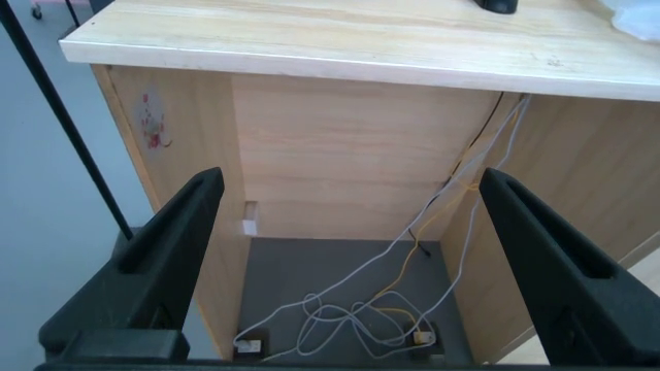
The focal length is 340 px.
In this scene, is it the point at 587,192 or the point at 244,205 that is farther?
the point at 244,205

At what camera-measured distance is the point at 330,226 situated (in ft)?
4.08

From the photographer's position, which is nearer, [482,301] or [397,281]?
[482,301]

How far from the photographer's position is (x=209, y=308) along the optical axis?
27.85 inches

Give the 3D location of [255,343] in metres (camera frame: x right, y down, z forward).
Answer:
(-0.221, 0.464, 1.030)

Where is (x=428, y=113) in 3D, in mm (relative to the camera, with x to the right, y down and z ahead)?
(269, -205, 917)

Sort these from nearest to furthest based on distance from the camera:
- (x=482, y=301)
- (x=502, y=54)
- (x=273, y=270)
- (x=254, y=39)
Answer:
1. (x=254, y=39)
2. (x=502, y=54)
3. (x=482, y=301)
4. (x=273, y=270)

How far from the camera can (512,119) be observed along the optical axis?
2.943 feet

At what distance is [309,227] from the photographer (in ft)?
4.08

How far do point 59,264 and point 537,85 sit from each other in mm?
1452

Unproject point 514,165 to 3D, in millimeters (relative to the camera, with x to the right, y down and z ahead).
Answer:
(493, -66, 903)

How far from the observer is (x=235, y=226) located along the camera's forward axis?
38.11 inches

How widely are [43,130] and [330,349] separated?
5.341 feet

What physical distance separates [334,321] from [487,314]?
463 mm

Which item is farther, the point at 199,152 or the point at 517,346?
the point at 517,346

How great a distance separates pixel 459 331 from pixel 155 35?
1.18m

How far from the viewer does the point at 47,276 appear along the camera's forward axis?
1.14m

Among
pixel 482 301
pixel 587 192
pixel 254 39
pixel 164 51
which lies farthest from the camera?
pixel 482 301

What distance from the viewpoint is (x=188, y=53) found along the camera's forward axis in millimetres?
271

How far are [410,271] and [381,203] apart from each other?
283mm

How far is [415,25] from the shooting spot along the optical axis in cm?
36.7

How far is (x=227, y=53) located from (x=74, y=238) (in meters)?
1.31

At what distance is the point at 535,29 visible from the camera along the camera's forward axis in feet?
1.32
